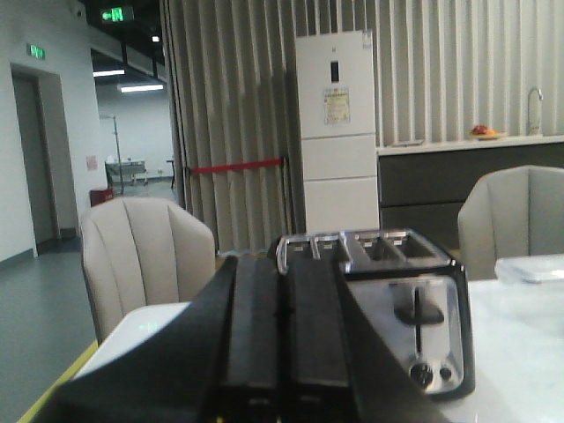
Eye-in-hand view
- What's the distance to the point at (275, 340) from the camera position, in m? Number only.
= 0.083
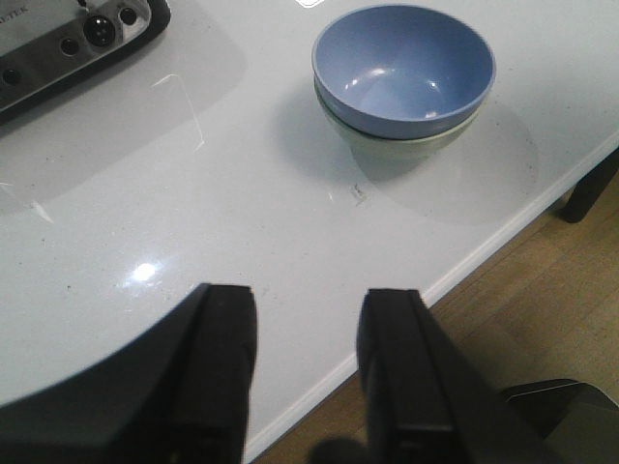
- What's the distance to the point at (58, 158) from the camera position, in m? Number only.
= 0.428
